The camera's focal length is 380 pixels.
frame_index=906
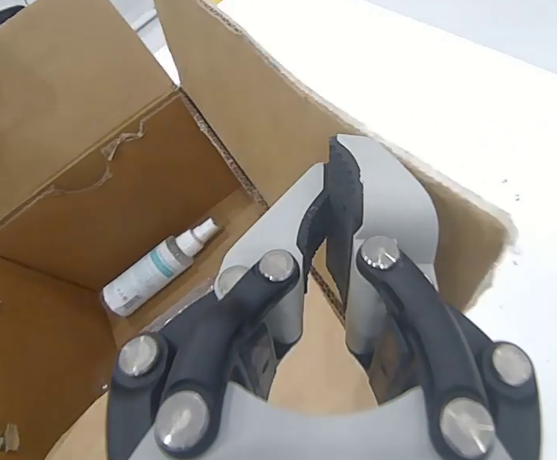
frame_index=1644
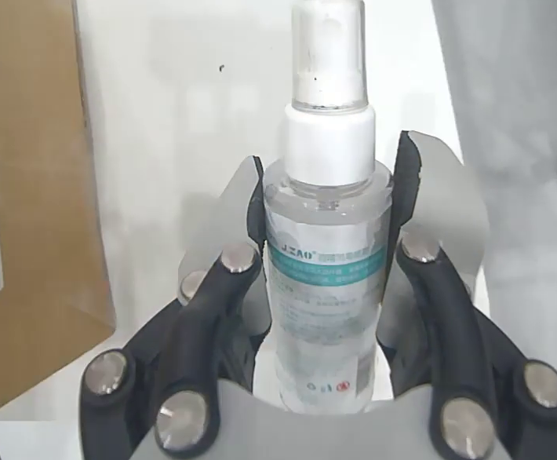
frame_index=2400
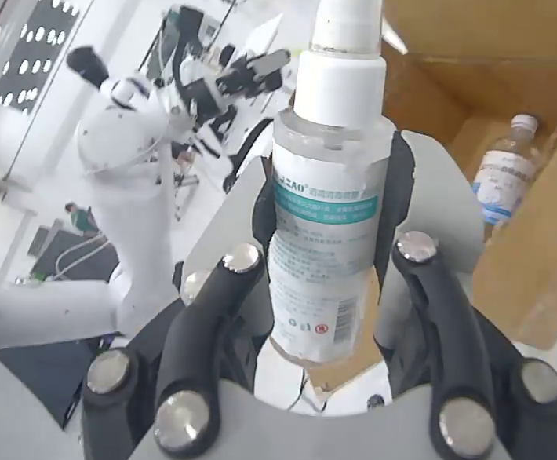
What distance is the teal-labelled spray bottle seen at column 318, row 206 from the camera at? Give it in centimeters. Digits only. 11
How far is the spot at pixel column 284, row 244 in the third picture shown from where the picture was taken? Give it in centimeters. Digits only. 12
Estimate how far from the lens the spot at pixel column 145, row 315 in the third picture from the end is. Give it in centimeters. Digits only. 44
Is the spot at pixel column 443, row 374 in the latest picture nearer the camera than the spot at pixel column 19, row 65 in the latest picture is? Yes.
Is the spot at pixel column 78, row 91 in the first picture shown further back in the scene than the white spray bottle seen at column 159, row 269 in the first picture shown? No.
